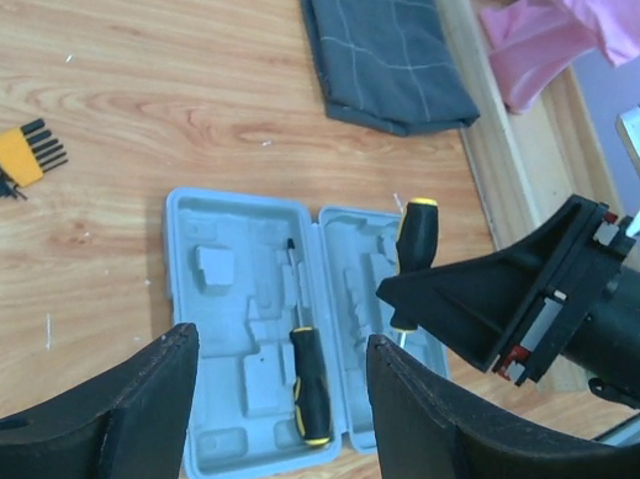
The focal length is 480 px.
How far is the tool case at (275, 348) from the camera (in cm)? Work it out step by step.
Actual span ≈ 20.3 cm
Edges: (271, 473), (282, 199)
Span in the image = √((282 - 271)² + (473 - 199)²) = 274 px
Depth = focal length · actual span / span in the image = 480 · 20.3 / 274 = 35.6 cm
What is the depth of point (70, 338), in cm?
29.9
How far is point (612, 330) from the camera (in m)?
0.226
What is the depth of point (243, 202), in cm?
36.5
